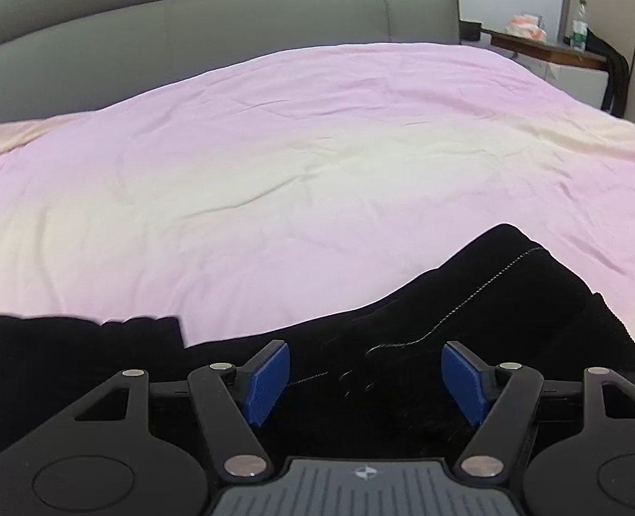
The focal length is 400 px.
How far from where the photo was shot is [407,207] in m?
0.463

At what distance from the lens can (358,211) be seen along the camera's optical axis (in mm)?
456

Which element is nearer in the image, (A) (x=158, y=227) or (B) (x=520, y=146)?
(A) (x=158, y=227)

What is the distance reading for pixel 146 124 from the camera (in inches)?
25.87

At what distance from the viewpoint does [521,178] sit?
53.7cm

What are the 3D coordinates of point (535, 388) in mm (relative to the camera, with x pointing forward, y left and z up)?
(82, -51, -32)

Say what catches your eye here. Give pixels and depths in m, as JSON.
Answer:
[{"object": "pink bedspread", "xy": [309, 151], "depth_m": 0.580}]

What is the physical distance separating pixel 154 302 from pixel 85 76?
33.15 inches

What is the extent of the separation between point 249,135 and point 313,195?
0.208 m

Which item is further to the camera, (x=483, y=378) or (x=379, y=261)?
(x=379, y=261)

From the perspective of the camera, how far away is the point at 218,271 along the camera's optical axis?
1.243ft

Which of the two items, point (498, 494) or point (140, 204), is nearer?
point (498, 494)

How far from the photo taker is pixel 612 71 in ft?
3.957

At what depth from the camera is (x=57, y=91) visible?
818 millimetres

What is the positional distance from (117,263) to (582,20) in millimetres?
1792

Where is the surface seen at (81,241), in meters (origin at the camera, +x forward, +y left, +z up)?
(0.418, 0.284, 0.019)

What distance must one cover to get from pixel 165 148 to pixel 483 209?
48.6 cm

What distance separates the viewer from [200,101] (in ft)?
2.348
